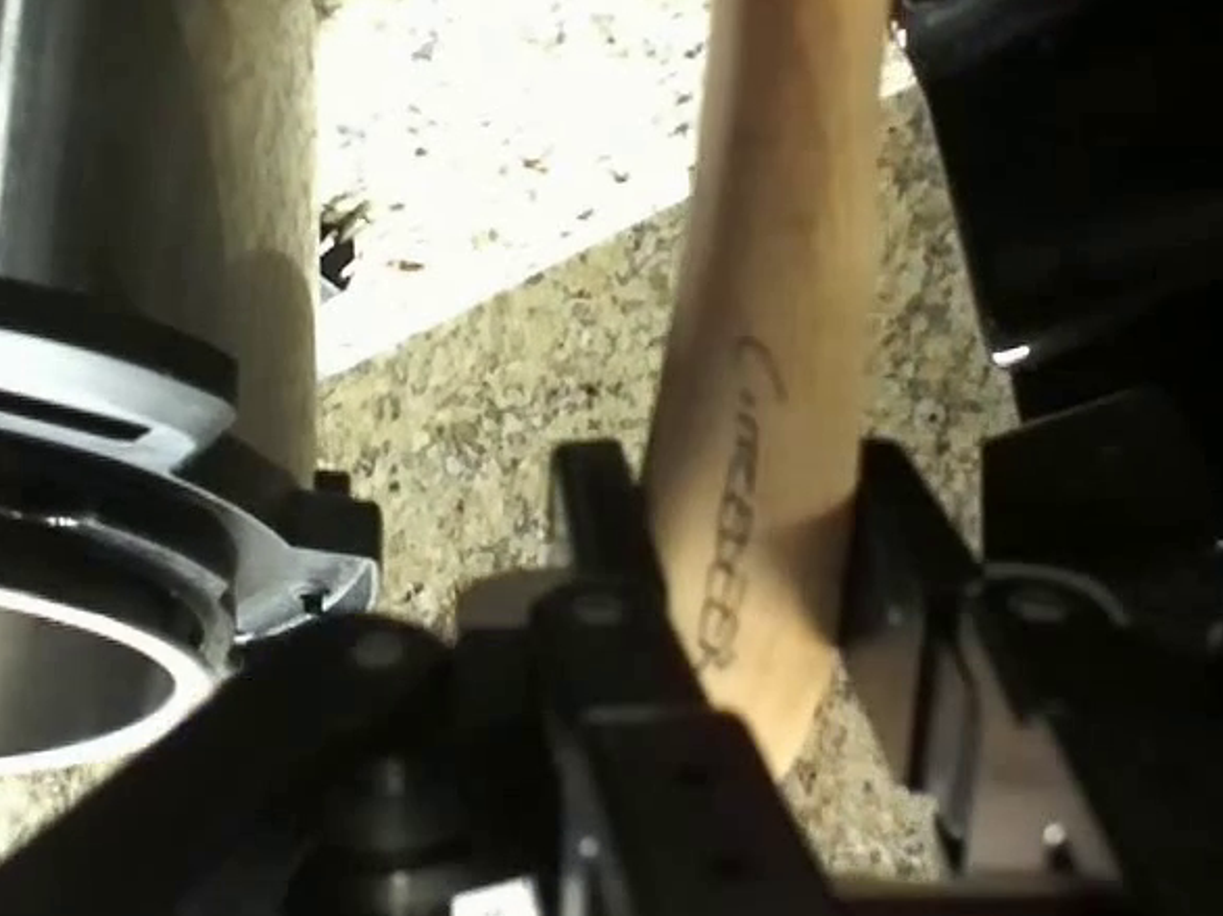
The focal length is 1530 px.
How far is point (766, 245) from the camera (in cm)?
15.5
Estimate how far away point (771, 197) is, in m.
0.155
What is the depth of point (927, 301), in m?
0.476
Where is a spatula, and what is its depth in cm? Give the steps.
Location: (794, 145)
Edges: (692, 194), (877, 212)
Span in the image = sqrt((877 - 692)**2 + (212 - 194)**2) = 186 px
Physical span ~ 1.9 cm
Depth = focal length * physical span / span in the image = 1530 * 1.9 / 186 = 15.6 cm
